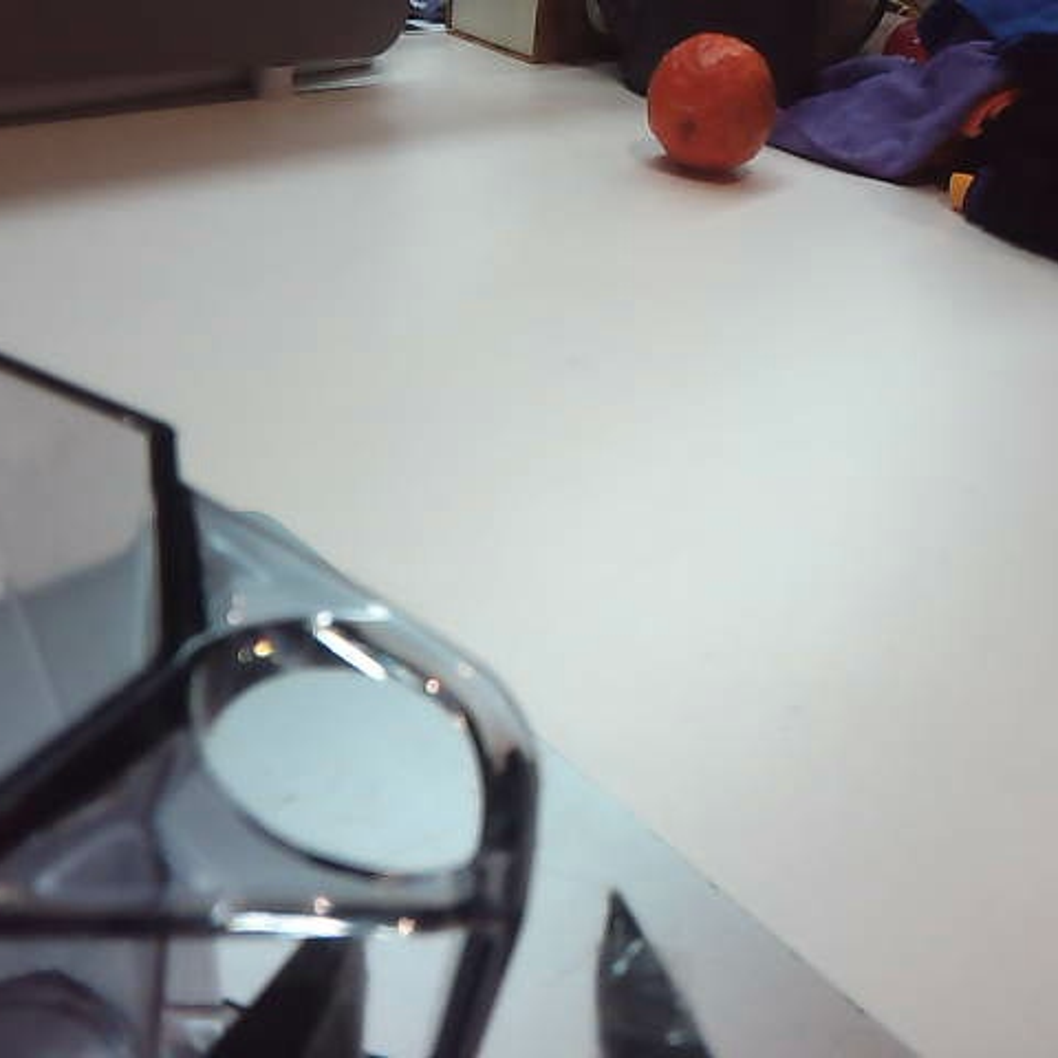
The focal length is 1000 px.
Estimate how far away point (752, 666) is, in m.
0.264
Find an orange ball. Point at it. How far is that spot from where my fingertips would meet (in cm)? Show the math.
Where the fingertips would meet: at (485, 932), depth ~ 9.5 cm
Orange ball: at (710, 100), depth ~ 57.9 cm
Ahead = object depth - fingertip depth = 57.9 - 9.5 = 48.4 cm
Right of the fingertips ~ 8.3 cm
Down from the fingertips ~ -28.7 cm
Total distance = sqrt(ahead**2 + right**2 + down**2) = sqrt(48.4**2 + 8.3**2 + (-28.7)**2) = 56.9 cm
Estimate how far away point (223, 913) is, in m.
0.064
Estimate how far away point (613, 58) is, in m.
0.851
